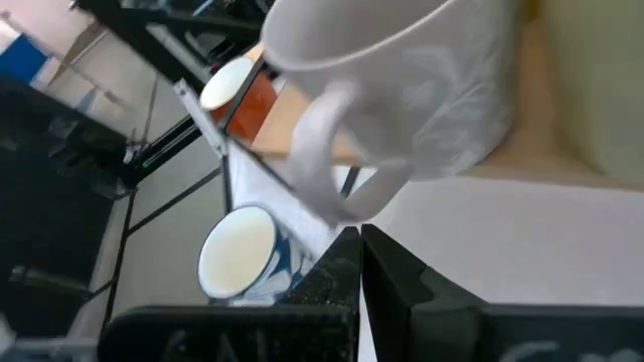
**Question:** Tell me how far it is between the surface at (130,108) and the surface at (236,331). Use m.
**Answer:** about 4.082 m

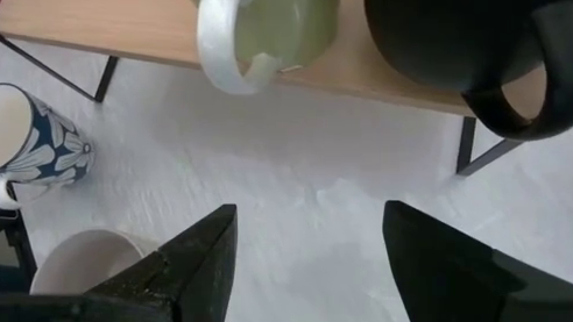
**Question:** Tell me how far it is between the surface at (285,224) and the surface at (564,219). Use m.
**Answer:** about 0.243 m

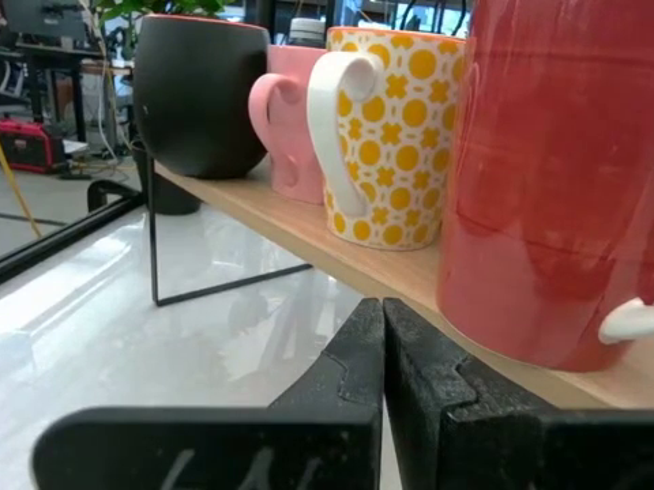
**Question:** Tell me how far it is between the surface at (635,247) and the surface at (477,149). Use m.
**Answer:** about 0.056 m

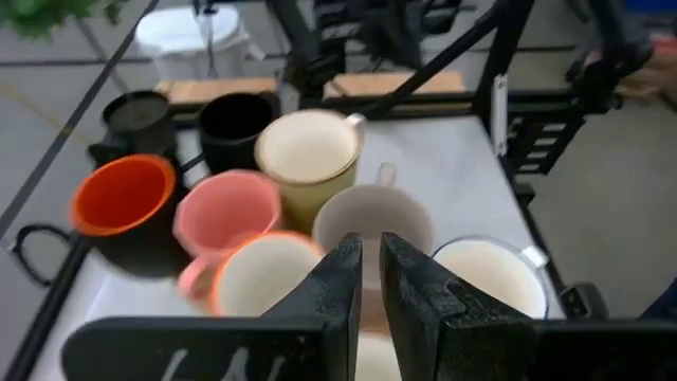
**Question:** Tell me how far it is between the surface at (347,189) and the surface at (497,333). Use m.
**Answer:** about 0.269 m

